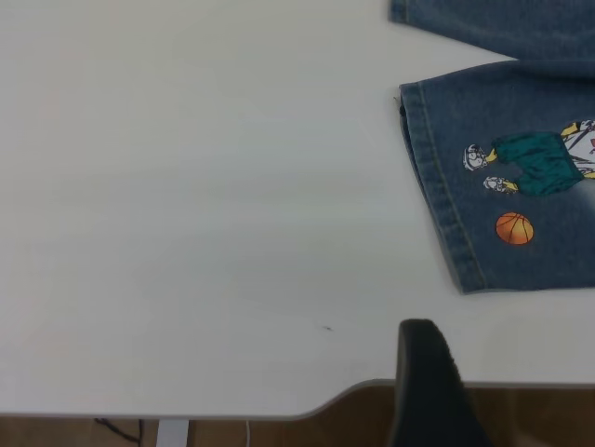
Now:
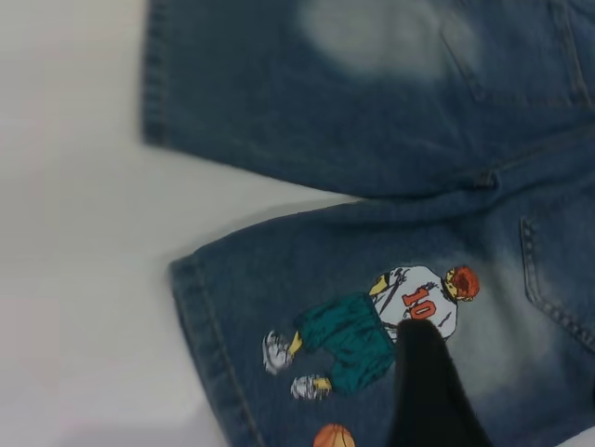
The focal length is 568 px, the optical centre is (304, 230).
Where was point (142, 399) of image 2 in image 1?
[372, 143]
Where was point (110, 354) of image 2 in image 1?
[353, 120]
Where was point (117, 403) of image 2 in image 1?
[357, 144]
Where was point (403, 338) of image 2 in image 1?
on the gripper
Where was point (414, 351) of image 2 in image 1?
on the gripper
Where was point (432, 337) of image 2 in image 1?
on the gripper
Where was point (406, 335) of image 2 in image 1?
on the gripper
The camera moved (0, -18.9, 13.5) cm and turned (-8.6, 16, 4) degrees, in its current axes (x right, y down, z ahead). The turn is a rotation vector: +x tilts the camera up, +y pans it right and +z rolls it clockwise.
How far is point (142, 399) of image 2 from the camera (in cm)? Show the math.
Same point in image 1: (372, 143)
Lens distortion: small
Corrected for the turn = (372, 143) rotated by (8.6, -16, -4) degrees = (202, 52)
Shift in y = 52 - 399 = -347 px
Pixels from centre = 52 - 230 = -178 px
Depth = (focal length · move down - pixels from centre · move ahead) / shift = (568 · (-18.9) - (-178) · 13.5) / (-347) = (-10735.2 - (-2403)) / (-347) = -8332.2 / (-347) = 24.0 cm
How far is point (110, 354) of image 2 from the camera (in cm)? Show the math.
Same point in image 1: (353, 120)
Lens distortion: small
Corrected for the turn = (353, 120) rotated by (8.6, -16, -4) degrees = (180, 27)
Shift in y = 27 - 354 = -327 px
Pixels from centre = 27 - 230 = -203 px
Depth = (focal length · move down - pixels from centre · move ahead) / shift = (568 · (-18.9) - (-203) · 13.5) / (-327) = (-10735.2 - (-2740.5)) / (-327) = -7994.7 / (-327) = 24.4 cm
